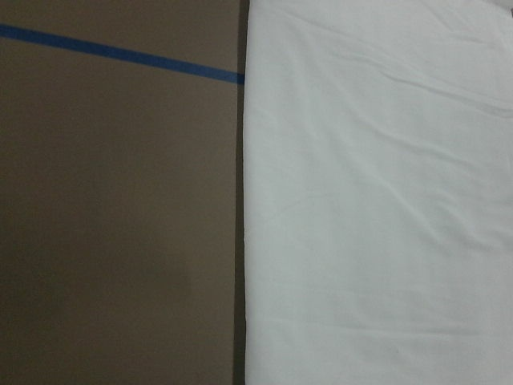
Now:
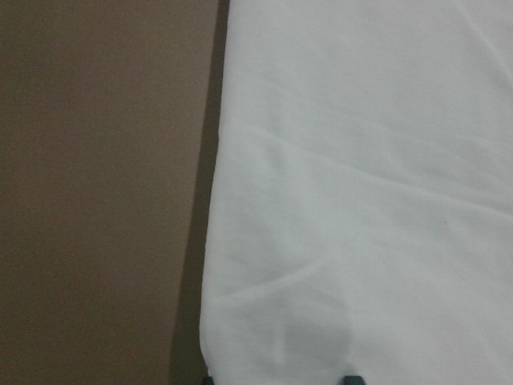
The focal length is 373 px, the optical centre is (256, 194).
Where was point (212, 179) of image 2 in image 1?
[246, 357]
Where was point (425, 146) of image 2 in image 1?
[380, 300]
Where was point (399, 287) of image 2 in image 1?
out of view
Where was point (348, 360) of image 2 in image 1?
out of view
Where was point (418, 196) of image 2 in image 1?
[379, 339]
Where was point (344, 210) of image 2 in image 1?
[332, 361]
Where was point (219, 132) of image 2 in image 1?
[246, 323]
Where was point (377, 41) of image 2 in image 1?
[341, 230]
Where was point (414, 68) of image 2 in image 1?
[367, 244]
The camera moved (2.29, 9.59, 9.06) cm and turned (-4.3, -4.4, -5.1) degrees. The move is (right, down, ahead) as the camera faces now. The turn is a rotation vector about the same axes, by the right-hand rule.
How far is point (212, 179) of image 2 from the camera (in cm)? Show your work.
Same point in image 1: (246, 357)
Lens distortion: small
Without the rotation = (246, 357) rotated by (4.3, 4.4, 5.1) degrees = (262, 324)
Disparity in y = 324 - 179 = 145 px
Pixels from centre = 324 - 194 = 130 px
Depth = (focal length * move down - pixels from centre * move ahead) / disparity = (373 * 9.59 - 130 * 9.06) / 145 = (3577.07 - 1177.8) / 145 = 2399.27 / 145 = 16.5 cm
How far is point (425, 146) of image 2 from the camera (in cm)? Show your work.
Same point in image 1: (380, 300)
Lens distortion: small
Without the rotation = (380, 300) rotated by (4.3, 4.4, 5.1) degrees = (401, 285)
Disparity in y = 285 - 146 = 139 px
Pixels from centre = 285 - 194 = 91 px
Depth = (focal length * move down - pixels from centre * move ahead) / disparity = (373 * 9.59 - 91 * 9.06) / 139 = (3577.07 - 824.46) / 139 = 2752.61 / 139 = 19.8 cm
